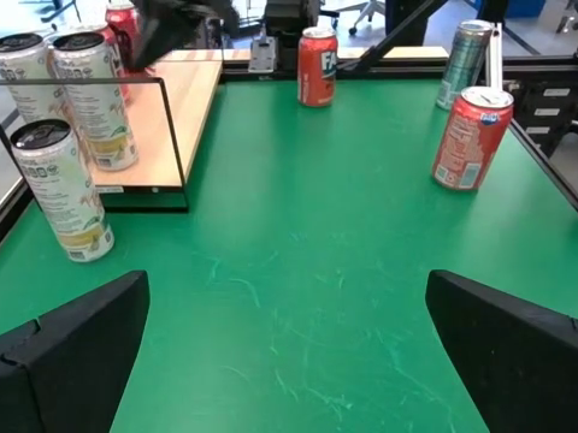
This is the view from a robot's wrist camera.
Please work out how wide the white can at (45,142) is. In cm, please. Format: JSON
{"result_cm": 5.4}

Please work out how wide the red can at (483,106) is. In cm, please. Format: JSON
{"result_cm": 6.1}

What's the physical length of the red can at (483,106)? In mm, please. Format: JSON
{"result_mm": 128}

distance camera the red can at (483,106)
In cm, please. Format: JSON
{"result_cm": 43.7}

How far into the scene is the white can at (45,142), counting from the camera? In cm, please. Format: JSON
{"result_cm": 35.3}

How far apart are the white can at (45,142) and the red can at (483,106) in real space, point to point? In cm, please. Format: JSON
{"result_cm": 46.2}

